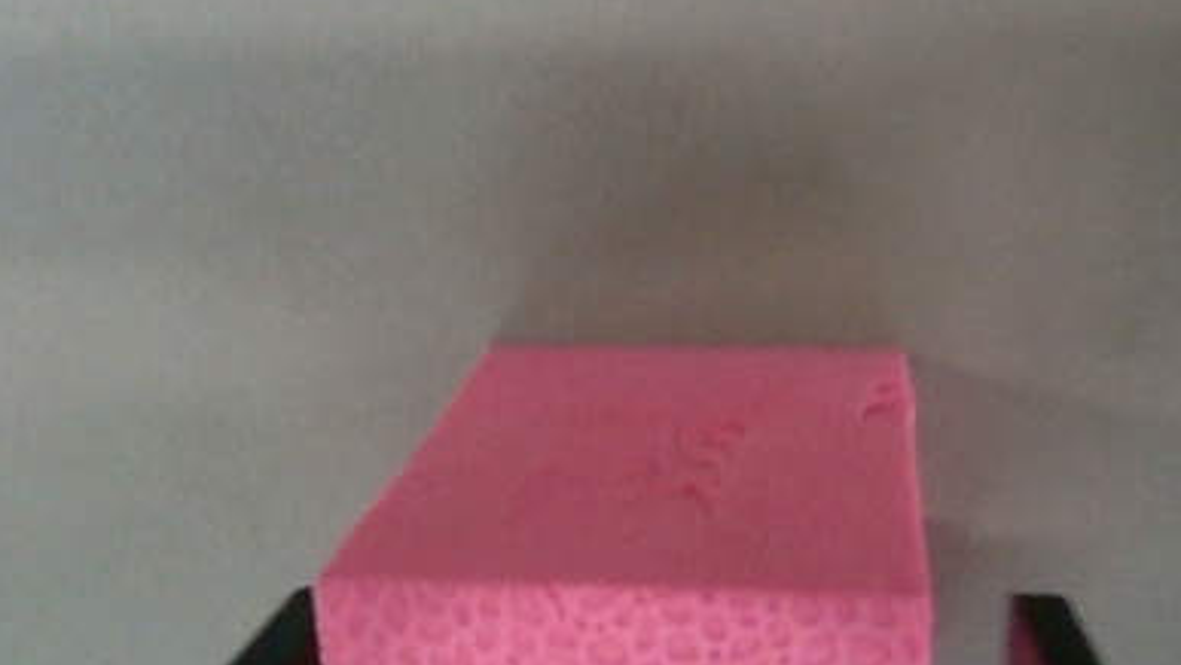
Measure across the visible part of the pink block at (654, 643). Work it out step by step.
True size: about 5.8 cm
Opposite edges: (321, 643), (929, 643)
Size in the image = 929 - 321 = 608 px
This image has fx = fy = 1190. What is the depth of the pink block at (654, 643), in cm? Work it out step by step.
Distance = focal length * true size / size in the image = 1190 * 5.8 / 608 = 11.4 cm
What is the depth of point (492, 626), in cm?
11.3
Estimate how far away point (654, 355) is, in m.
0.166
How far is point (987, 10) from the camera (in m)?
0.152
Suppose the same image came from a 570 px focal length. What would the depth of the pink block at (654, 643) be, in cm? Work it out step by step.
Distance = focal length * true size / size in the image = 570 * 5.8 / 608 = 5.4 cm
